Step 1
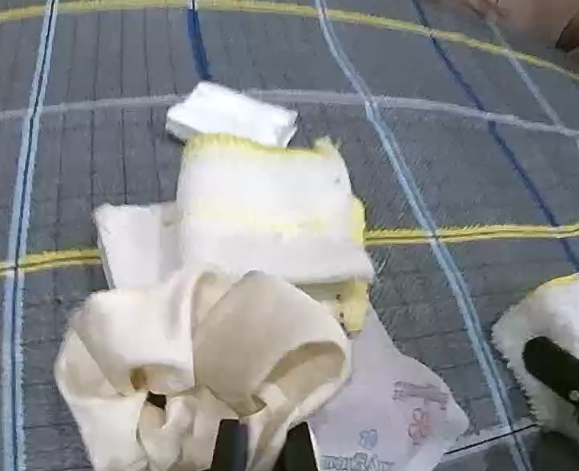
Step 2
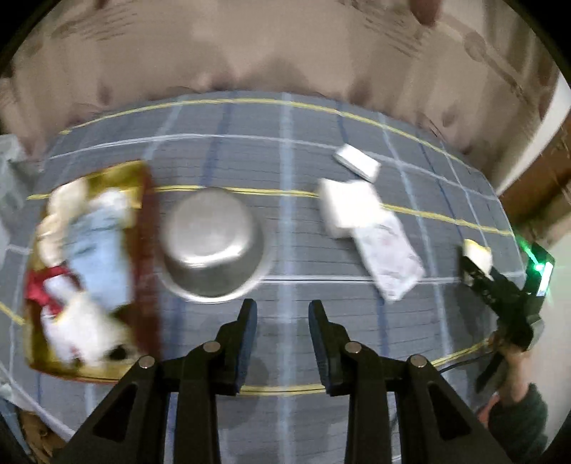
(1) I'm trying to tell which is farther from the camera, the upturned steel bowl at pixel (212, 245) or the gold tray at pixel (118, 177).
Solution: the gold tray
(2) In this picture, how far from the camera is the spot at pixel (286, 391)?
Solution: approx. 16.9 centimetres
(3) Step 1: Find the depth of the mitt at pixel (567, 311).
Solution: approx. 19.9 centimetres
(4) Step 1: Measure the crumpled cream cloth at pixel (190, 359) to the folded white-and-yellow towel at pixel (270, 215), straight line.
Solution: approx. 6.5 centimetres
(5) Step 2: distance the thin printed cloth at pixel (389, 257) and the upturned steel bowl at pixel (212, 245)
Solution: approx. 18.7 centimetres
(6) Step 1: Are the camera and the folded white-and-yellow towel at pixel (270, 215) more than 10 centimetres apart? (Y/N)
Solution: Y
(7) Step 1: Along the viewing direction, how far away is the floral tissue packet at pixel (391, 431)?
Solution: approx. 16.8 centimetres
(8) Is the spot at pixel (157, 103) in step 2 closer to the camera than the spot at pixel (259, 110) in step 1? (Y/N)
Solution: N
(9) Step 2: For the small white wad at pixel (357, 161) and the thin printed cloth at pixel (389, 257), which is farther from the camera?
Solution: the small white wad
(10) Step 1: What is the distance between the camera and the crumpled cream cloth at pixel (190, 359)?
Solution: approx. 12.9 centimetres
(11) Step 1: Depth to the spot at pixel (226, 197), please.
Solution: approx. 17.4 centimetres
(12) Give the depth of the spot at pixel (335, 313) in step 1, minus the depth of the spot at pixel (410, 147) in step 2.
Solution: -20.2 centimetres
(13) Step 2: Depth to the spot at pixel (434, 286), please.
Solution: approx. 24.1 centimetres
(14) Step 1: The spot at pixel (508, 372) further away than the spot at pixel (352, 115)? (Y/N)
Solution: N
